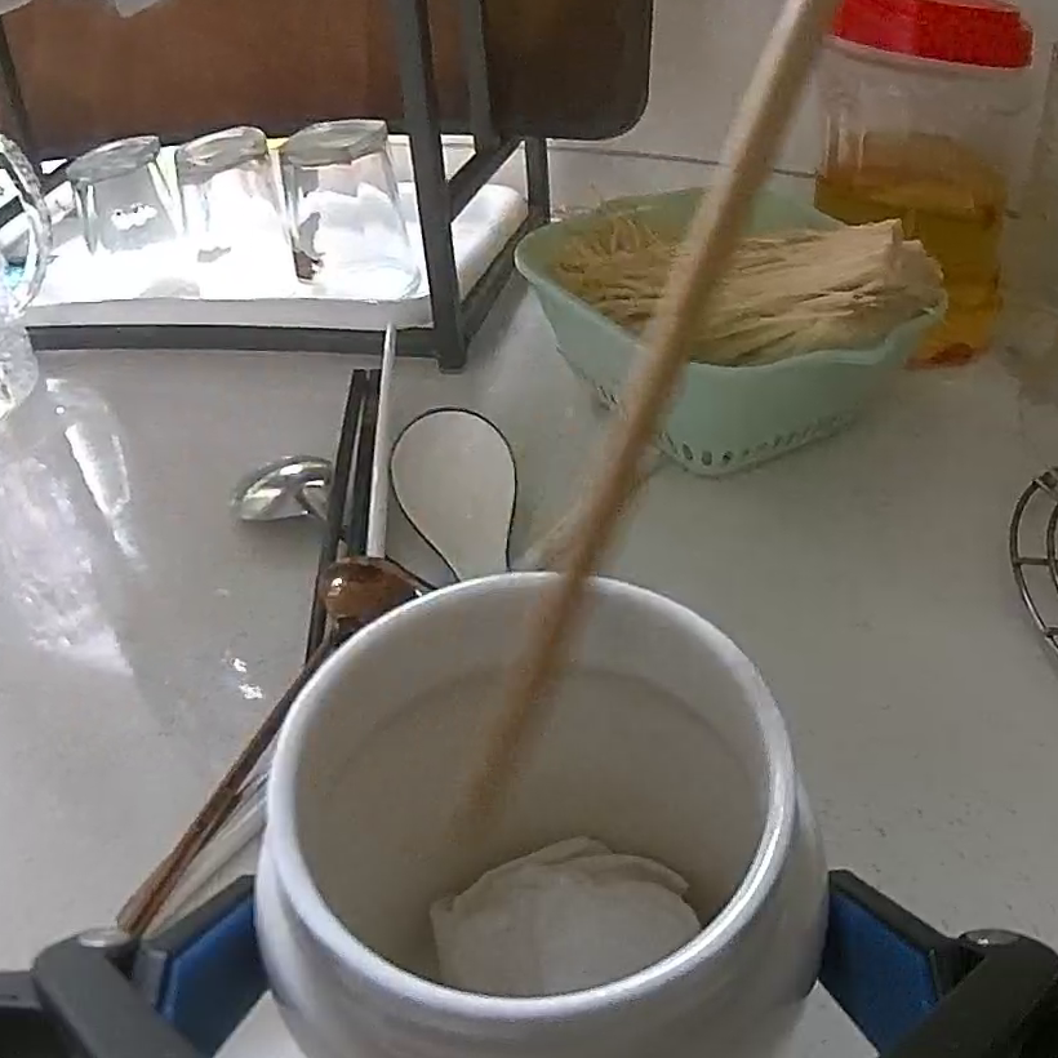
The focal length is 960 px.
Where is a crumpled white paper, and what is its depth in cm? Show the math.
Pixel: (565, 929)
Opposite edges: (437, 966), (682, 876)
Span in the image = sqrt((682 - 437)^2 + (966 - 876)^2) = 261 px
Actual span ≈ 4.2 cm
Distance from the camera = focal length * actual span / span in the image = 960 * 4.2 / 261 = 15.4 cm
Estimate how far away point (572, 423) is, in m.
0.381
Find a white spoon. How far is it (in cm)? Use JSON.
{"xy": [456, 478], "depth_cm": 34.1}
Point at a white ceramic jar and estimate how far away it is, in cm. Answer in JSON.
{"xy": [527, 845], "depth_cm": 15.6}
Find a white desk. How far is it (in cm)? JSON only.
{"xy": [914, 690], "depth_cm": 28.5}
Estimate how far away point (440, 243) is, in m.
0.368
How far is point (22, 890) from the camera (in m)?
0.251
